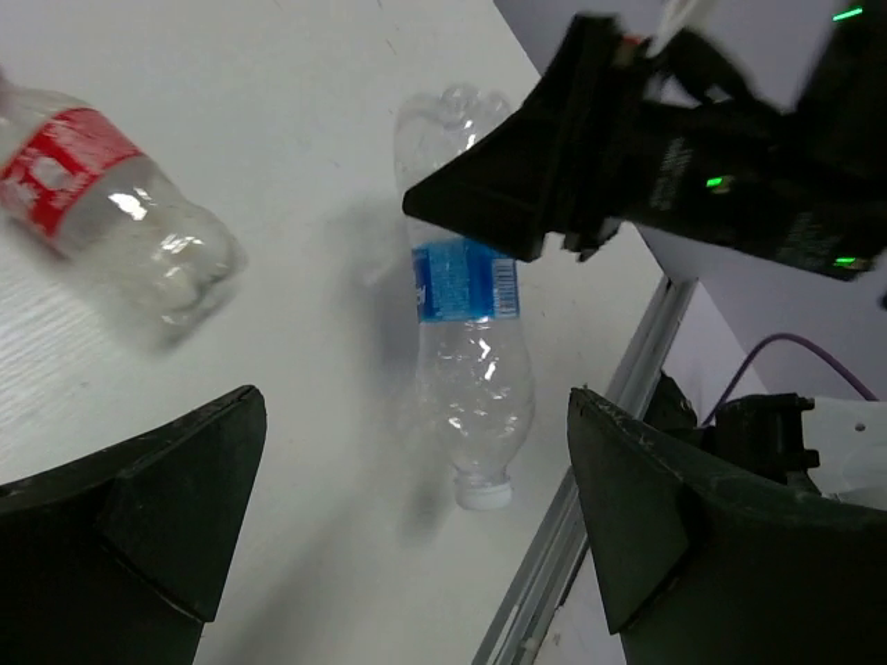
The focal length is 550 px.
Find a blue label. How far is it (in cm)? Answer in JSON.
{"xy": [466, 283], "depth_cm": 27.7}
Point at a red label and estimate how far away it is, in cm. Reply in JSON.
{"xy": [69, 153], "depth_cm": 23.4}
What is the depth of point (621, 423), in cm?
11.1
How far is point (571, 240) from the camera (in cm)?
25.0
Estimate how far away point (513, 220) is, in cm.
25.0
